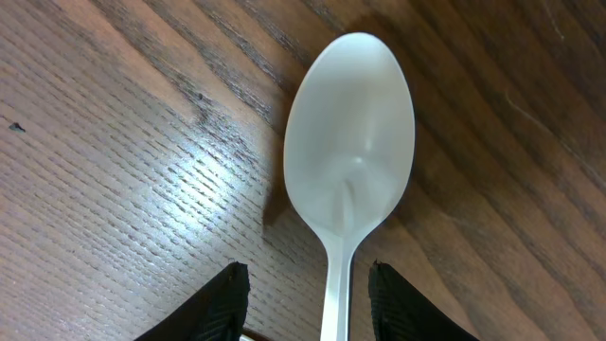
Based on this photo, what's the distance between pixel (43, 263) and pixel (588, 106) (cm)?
19.9
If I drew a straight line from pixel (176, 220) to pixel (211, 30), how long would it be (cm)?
6.5
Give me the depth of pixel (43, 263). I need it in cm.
11.7
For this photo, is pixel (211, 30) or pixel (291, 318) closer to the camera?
pixel (211, 30)
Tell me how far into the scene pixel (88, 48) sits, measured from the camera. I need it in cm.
9.1
